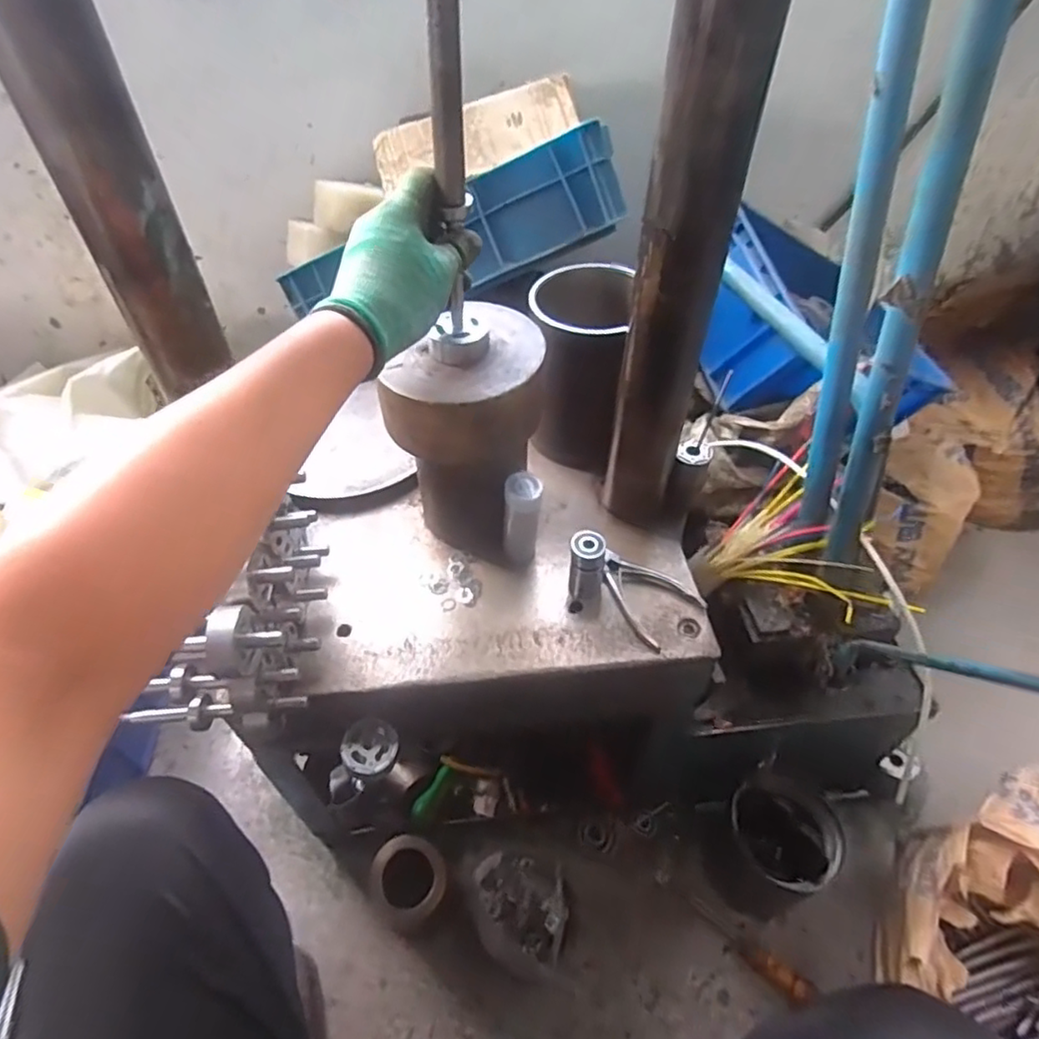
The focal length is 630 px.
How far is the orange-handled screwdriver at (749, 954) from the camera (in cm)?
74.6
